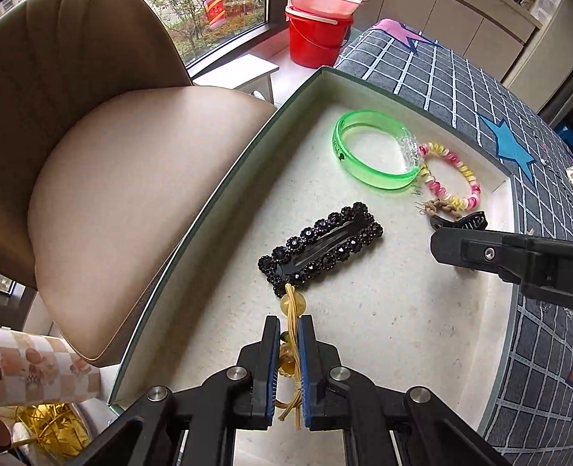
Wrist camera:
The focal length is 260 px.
The shallow white box at <202, 238> and the tan chair at <99, 159> are 35.8 centimeters apart.
The camera sees the tan chair at <99, 159> at a depth of 33.7 centimeters.
Going straight from the spot at pixel <169, 248> to the black beaded hair clip at <320, 247> covers 20.4 centimeters.
From the camera, the spot at pixel <169, 248> is more distant than the spot at pixel <196, 441> by 23.7 centimeters.
Of the spot at pixel <333, 146> and the black beaded hair clip at <320, 247>, nearest the camera position is the black beaded hair clip at <320, 247>.
distance from the spot at pixel <257, 248> to the spot at pixel <437, 85> is roughly 34.0 centimeters
